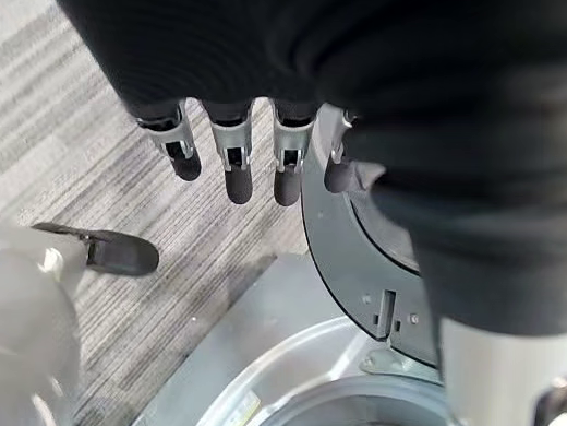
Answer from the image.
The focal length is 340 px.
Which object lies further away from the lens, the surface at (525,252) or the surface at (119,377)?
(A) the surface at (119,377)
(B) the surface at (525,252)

(A)

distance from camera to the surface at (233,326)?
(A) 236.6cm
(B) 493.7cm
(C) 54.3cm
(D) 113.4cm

(C)

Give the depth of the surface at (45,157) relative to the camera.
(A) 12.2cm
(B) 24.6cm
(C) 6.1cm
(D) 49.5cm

(D)

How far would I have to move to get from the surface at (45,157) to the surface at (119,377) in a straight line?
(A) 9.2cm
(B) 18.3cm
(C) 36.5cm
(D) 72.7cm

(C)

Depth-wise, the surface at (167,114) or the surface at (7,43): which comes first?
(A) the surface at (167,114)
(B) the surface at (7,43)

(A)

